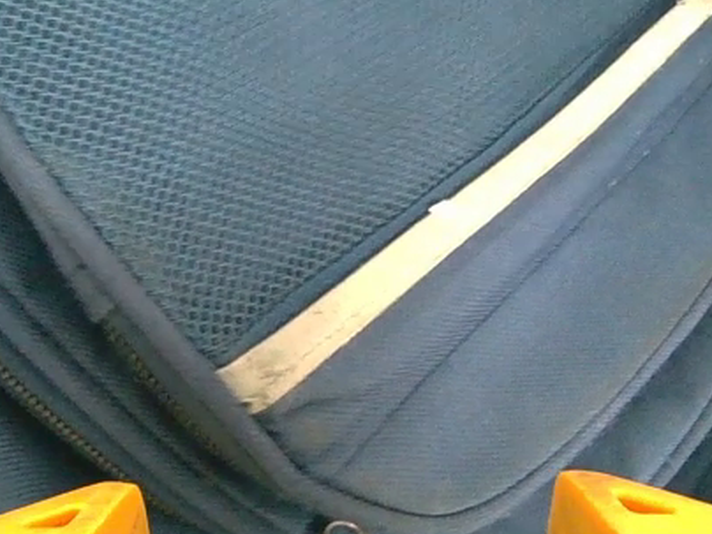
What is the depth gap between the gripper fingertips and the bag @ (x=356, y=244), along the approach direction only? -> 4.9 centimeters
